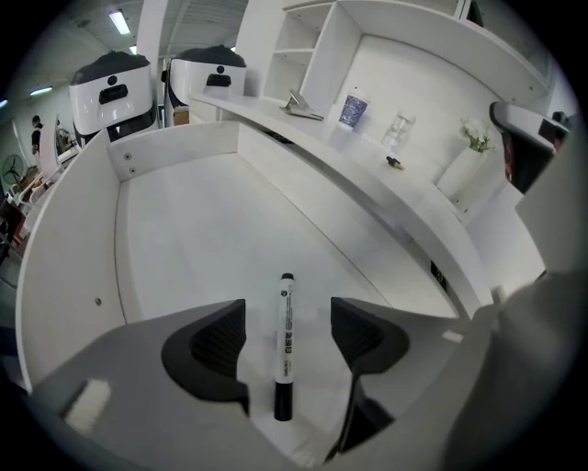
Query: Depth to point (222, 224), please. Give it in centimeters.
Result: Approximately 18.5 cm.
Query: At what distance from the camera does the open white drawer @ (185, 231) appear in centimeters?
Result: Approximately 16.2 cm.
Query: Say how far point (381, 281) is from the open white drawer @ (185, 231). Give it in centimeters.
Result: Approximately 28.3 cm.
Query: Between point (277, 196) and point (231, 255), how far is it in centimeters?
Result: Approximately 13.9 cm.
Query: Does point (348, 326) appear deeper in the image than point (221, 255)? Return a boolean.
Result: False
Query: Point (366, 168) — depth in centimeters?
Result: Approximately 10.3 cm.
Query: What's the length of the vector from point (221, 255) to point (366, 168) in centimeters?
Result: Approximately 17.8 cm.
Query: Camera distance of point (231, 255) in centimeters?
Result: Approximately 16.1 cm.
